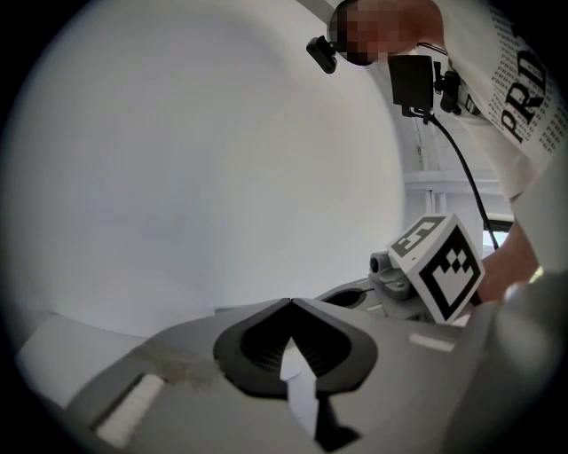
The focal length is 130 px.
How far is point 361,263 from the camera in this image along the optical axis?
0.59m

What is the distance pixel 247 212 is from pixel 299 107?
341 millimetres

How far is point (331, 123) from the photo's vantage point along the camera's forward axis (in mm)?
393

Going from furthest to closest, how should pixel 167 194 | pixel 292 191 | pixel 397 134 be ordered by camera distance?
pixel 397 134
pixel 292 191
pixel 167 194

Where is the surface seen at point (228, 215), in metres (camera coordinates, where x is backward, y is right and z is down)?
(-0.240, -0.110, -0.022)

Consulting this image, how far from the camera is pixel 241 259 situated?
263 mm

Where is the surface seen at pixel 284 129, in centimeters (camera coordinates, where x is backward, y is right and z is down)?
(-28.9, -0.6, -24.5)

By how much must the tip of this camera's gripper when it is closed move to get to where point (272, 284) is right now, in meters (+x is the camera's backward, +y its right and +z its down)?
(-0.200, -0.044, 0.085)

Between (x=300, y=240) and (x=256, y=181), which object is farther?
(x=300, y=240)

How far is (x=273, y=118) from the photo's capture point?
0.887 ft

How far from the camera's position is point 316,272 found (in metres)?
0.40

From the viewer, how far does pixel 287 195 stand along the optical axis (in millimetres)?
311

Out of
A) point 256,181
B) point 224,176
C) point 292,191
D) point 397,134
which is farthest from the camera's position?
point 397,134

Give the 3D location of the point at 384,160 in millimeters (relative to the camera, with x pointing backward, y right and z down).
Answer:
(-755, 680, -464)

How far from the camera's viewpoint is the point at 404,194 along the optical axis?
1.25 meters

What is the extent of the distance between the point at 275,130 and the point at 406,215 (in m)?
1.88

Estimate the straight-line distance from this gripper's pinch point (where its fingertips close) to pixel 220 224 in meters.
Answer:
0.19

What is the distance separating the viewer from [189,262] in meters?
0.21

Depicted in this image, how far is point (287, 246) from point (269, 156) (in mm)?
213

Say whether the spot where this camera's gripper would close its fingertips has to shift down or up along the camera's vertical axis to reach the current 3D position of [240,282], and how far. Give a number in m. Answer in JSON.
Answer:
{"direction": "down", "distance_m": 0.065}

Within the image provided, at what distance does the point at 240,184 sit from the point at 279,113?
8.50 inches

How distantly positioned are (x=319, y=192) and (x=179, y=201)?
1.094ft

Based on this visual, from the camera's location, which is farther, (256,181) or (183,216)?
(256,181)

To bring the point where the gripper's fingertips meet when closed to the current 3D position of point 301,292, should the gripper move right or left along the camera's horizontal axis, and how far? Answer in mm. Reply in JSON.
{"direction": "right", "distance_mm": 34}

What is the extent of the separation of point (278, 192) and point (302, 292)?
0.947 feet

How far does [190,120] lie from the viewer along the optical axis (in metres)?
0.17

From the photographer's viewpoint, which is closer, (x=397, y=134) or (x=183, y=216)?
(x=183, y=216)
